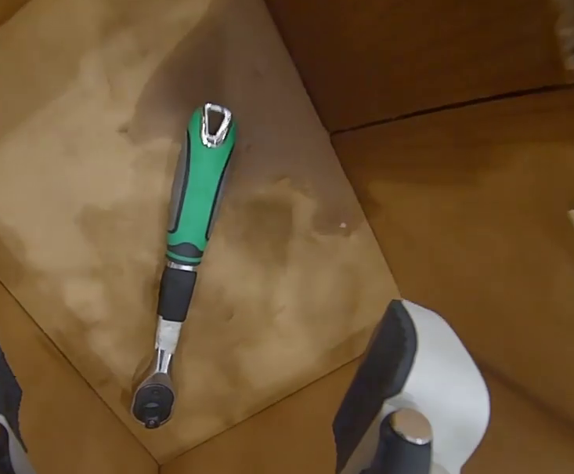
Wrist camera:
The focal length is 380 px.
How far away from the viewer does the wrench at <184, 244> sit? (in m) 0.210 m
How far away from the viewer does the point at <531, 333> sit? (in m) 0.163 m
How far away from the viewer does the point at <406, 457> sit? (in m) 0.073 m
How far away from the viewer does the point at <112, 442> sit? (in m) 0.218 m
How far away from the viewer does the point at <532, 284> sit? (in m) 0.149 m
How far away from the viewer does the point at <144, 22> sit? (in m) 0.202 m
